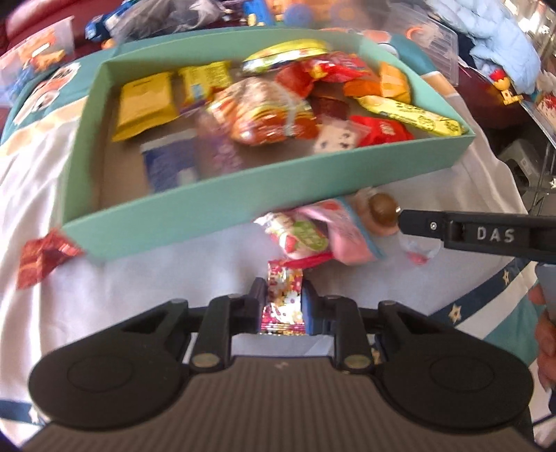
<question>Point to a small flowery red-and-gold snack packet, then give the depth in cm.</question>
<answer>(283, 295), 14 cm</answer>
<question>How far into the scene is the surface at (184, 30), counting from the camera (cm)? Round it.</question>
<answer>approx. 47 cm</answer>
<question>Find a round brown candy. Give the pixel, then the depth in cm.</question>
<answer>(382, 210), 21 cm</answer>
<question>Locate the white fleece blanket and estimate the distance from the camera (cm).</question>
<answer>not in frame</answer>
<question>Does the surface at (318, 227) or the surface at (365, 110) sit farther from the camera?</question>
<answer>the surface at (365, 110)</answer>
<question>Give the pixel coordinates of the teal box.</question>
<answer>(209, 209)</answer>
